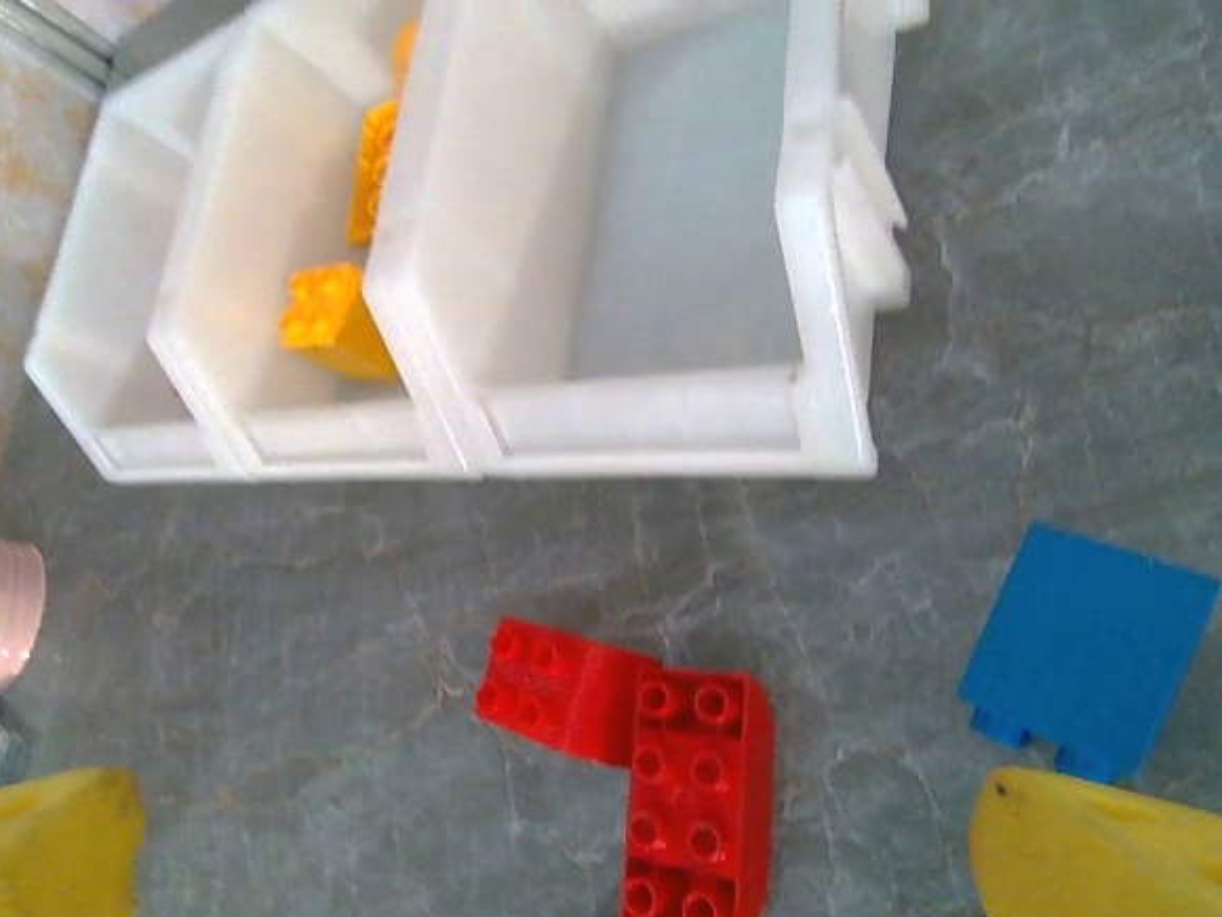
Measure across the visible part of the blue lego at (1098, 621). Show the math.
Actual span ≈ 3.8 cm
Endpoints: (1046, 739), (1129, 552)
Span in pixels = √((1129 − 1046)² + (739 − 552)²) = 205 px
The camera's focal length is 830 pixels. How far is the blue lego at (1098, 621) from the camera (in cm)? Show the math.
Depth = focal length × actual span / span in pixels = 830 × 3.8 / 205 = 15.4 cm
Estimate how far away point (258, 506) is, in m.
0.37
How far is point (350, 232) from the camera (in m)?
0.34
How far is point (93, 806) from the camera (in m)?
0.08
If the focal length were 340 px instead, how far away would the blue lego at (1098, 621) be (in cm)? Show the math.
Depth = focal length × actual span / span in pixels = 340 × 3.8 / 205 = 6.3 cm
